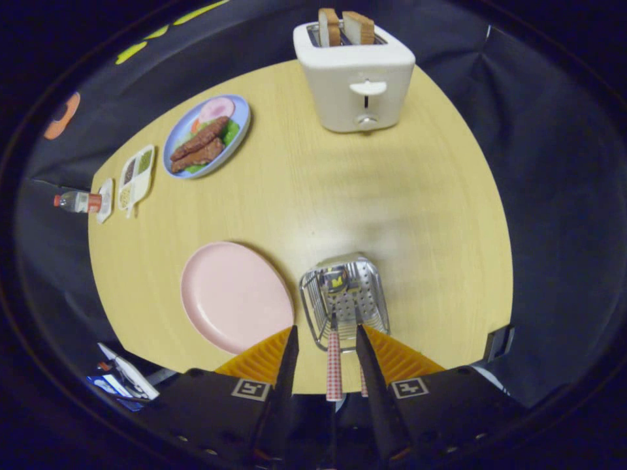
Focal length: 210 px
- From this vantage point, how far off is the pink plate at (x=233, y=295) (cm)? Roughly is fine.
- Approx. 30cm.
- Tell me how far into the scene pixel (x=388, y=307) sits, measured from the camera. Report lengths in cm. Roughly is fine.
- Approx. 26cm.
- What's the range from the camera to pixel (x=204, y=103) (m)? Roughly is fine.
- Approx. 0.30m.
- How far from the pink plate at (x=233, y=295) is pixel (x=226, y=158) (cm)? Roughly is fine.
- Approx. 26cm.
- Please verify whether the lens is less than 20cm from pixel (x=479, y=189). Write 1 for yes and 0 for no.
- 0
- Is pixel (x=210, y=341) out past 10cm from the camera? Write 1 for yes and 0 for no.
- 1
